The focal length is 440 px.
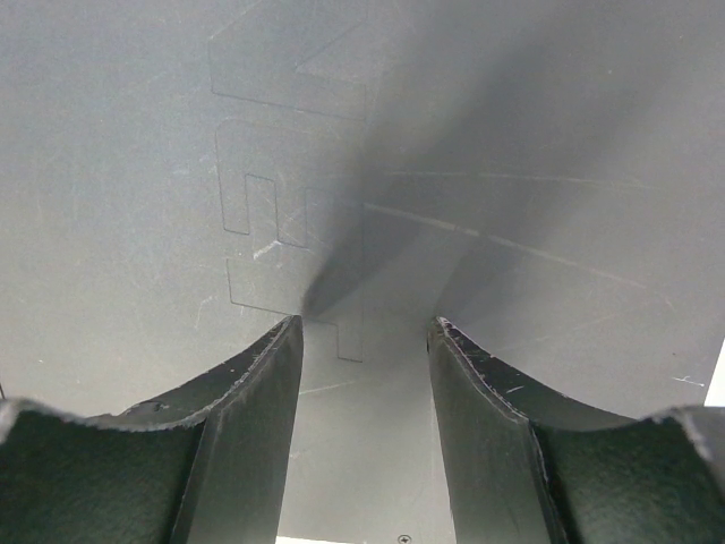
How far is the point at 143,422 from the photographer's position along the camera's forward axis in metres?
0.06

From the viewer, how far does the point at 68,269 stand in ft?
0.53

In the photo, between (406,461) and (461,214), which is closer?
(461,214)

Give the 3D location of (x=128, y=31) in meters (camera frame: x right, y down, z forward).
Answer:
(-0.073, -0.074, 0.133)

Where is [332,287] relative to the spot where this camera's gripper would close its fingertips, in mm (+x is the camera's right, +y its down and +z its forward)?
(-11, -13, 3)

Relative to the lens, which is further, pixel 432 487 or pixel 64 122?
pixel 432 487

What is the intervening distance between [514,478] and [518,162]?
0.10 metres

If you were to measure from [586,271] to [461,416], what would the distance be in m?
0.07

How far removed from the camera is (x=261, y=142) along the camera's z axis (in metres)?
0.14

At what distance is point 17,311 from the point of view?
17.1 cm

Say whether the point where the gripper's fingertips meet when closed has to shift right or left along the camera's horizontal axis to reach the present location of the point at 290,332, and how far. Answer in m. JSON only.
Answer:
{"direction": "left", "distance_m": 0.021}

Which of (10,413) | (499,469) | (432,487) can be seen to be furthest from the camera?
(432,487)

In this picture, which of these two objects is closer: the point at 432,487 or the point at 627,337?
the point at 627,337

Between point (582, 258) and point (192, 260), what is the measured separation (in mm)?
131

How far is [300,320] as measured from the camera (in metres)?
0.15

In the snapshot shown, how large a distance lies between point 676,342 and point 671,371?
1.0cm

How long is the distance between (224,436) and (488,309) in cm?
10.1

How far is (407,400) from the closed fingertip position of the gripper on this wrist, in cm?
3.6

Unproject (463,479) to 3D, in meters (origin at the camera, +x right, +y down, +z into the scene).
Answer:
(0.021, 0.045, 0.097)

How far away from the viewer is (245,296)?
0.16 meters

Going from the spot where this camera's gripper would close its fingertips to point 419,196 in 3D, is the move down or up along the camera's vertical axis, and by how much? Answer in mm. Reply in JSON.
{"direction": "up", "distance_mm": 41}

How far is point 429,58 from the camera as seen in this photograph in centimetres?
12.7

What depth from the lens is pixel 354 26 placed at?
0.415 ft

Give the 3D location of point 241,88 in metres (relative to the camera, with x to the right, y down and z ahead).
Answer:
(-0.039, -0.057, 0.135)

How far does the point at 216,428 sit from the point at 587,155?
123mm

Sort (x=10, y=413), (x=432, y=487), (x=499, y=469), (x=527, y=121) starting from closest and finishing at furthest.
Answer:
(x=10, y=413) → (x=499, y=469) → (x=527, y=121) → (x=432, y=487)

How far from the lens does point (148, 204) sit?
0.493 feet
